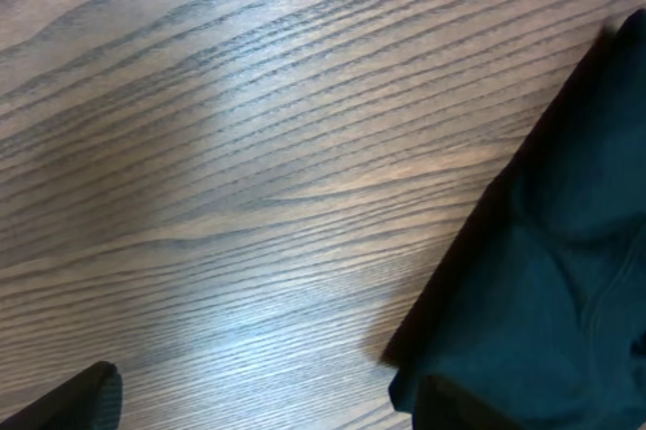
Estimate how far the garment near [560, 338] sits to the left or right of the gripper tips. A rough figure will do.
right by 19 cm
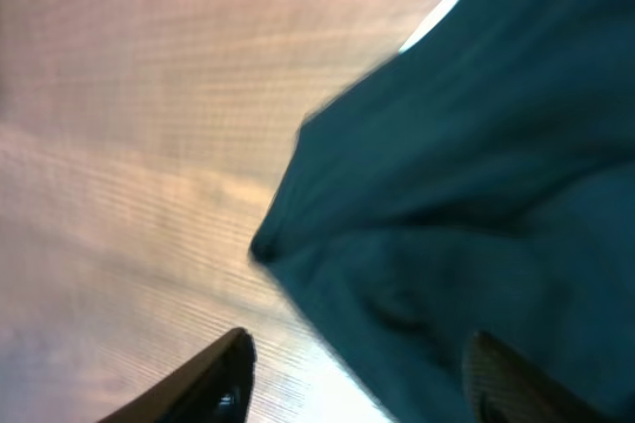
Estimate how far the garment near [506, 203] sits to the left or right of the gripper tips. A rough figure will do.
right by 7 cm
